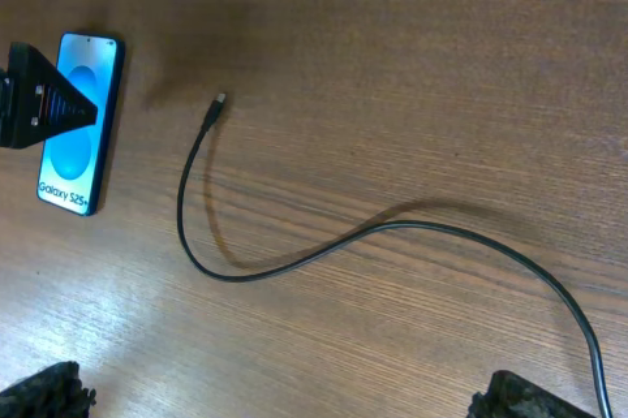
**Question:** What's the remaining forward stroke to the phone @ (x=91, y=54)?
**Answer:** Something like 33.2 centimeters.

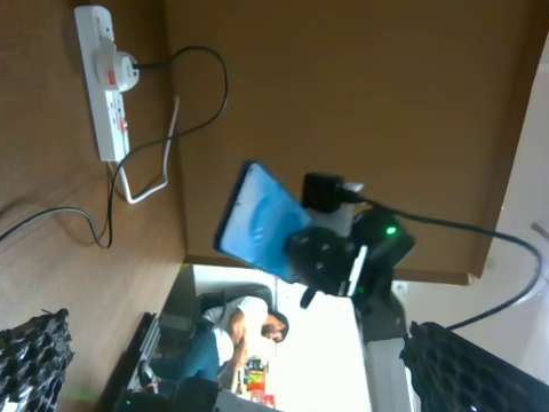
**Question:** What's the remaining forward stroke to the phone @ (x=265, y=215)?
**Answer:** Something like 20.8 centimeters.

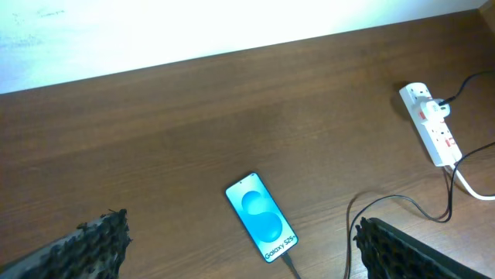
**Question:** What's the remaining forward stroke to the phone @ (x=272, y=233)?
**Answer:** Something like 27.6 centimeters.

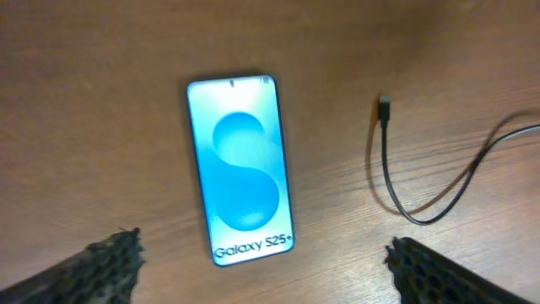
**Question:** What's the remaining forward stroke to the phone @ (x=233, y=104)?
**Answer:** Something like 14.9 centimeters.

